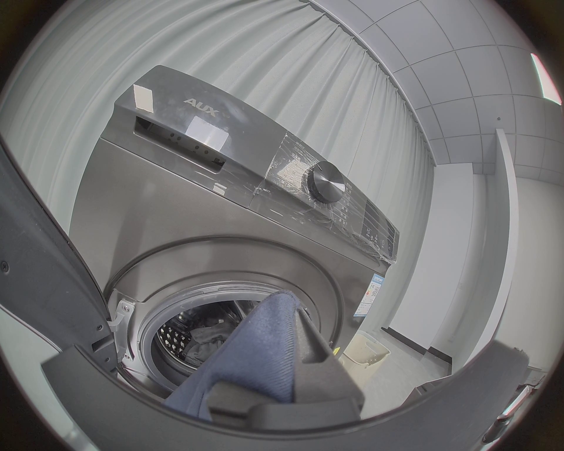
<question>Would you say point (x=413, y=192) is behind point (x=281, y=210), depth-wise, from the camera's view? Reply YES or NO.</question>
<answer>YES.</answer>
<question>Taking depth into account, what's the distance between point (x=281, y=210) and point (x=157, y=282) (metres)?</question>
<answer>About 0.184 m.</answer>
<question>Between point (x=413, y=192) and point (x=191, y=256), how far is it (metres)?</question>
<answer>About 2.138 m.</answer>
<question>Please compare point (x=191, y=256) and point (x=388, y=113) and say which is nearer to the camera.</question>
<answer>Point (x=191, y=256).</answer>
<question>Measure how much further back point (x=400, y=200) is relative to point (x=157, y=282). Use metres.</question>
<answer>About 1.132 m.</answer>
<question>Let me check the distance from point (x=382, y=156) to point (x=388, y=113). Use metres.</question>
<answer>About 0.561 m.</answer>
